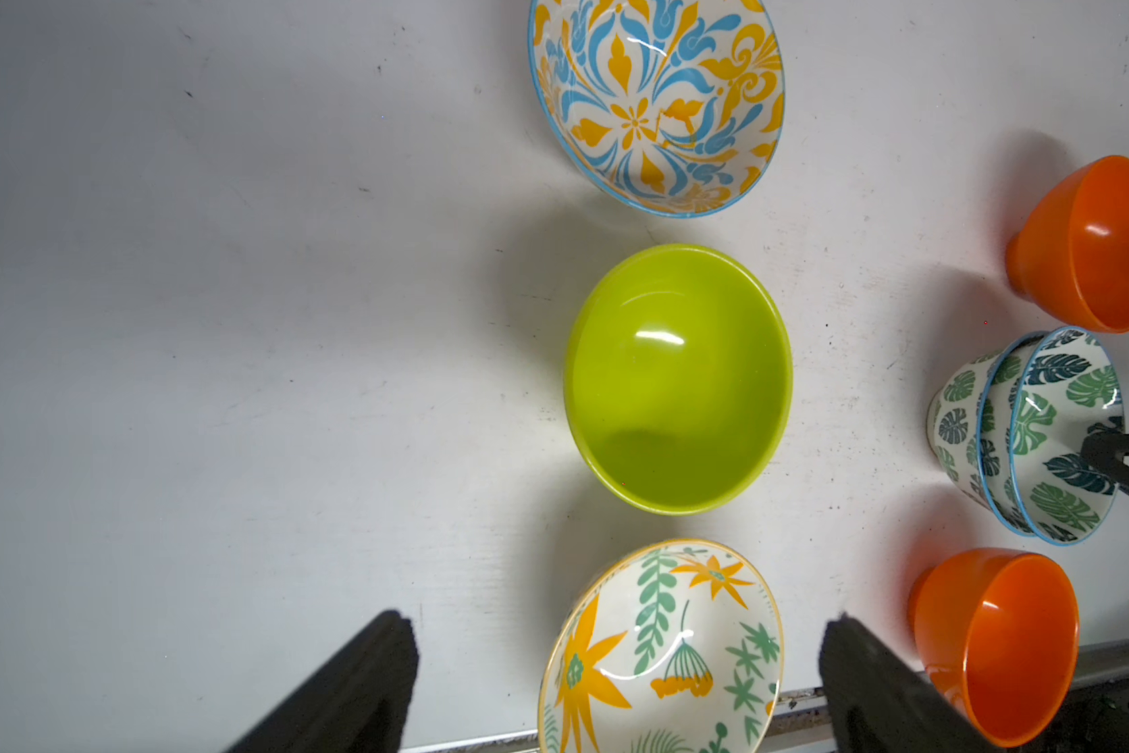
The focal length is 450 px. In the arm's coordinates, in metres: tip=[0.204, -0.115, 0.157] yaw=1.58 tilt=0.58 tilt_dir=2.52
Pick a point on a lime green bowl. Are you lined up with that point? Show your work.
Lime green bowl: at (678, 373)
Going straight down, the gripper lands at: (522, 480)
Error right in the picture ~ 0.081 m
Error up in the picture ~ 0.051 m
Picture right, in the arm's axes = (cos(yaw), sin(yaw)) = (cos(1.58), sin(1.58)) = (-0.009, 1.000)
Picture up, in the arm's axes = (-sin(yaw), cos(yaw)) = (-1.000, -0.009)
Move = error right * picture right + error up * picture up = 0.081 * (-0.009, 1.000) + 0.051 * (-1.000, -0.009) = (-0.052, 0.081) m
Target = tip + move = (0.204, -0.115) + (-0.052, 0.081) = (0.152, -0.034) m
Length of the move = sqrt((-0.052)**2 + 0.081**2) = 0.096 m
Lined up (within 0.02 m)? 0.096 >= 0.02, so no
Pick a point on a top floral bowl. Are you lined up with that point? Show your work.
Top floral bowl: at (655, 58)
Going straight down, the gripper lands at: (522, 480)
Error right in the picture ~ 0.069 m
Error up in the picture ~ 0.208 m
Picture right, in the arm's axes = (cos(yaw), sin(yaw)) = (cos(1.58), sin(1.58)) = (-0.009, 1.000)
Picture up, in the arm's axes = (-sin(yaw), cos(yaw)) = (-1.000, -0.009)
Move = error right * picture right + error up * picture up = 0.069 * (-0.009, 1.000) + 0.208 * (-1.000, -0.009) = (-0.209, 0.067) m
Target = tip + move = (0.204, -0.115) + (-0.209, 0.067) = (-0.005, -0.048) m
Length of the move = sqrt((-0.209)**2 + 0.067**2) = 0.219 m
Lined up (within 0.02 m)? 0.219 >= 0.02, so no
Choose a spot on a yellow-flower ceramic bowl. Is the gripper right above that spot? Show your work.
Yellow-flower ceramic bowl: at (664, 671)
Going straight down, the gripper lands at: (522, 480)
Error right in the picture ~ 0.076 m
Error up in the picture ~ -0.105 m
Picture right, in the arm's axes = (cos(yaw), sin(yaw)) = (cos(1.58), sin(1.58)) = (-0.009, 1.000)
Picture up, in the arm's axes = (-sin(yaw), cos(yaw)) = (-1.000, -0.009)
Move = error right * picture right + error up * picture up = 0.076 * (-0.009, 1.000) + (-0.105) * (-1.000, -0.009) = (0.104, 0.077) m
Target = tip + move = (0.204, -0.115) + (0.104, 0.077) = (0.308, -0.038) m
Length of the move = sqrt(0.104**2 + 0.077**2) = 0.129 m
Lined up (within 0.02 m)? 0.129 >= 0.02, so no
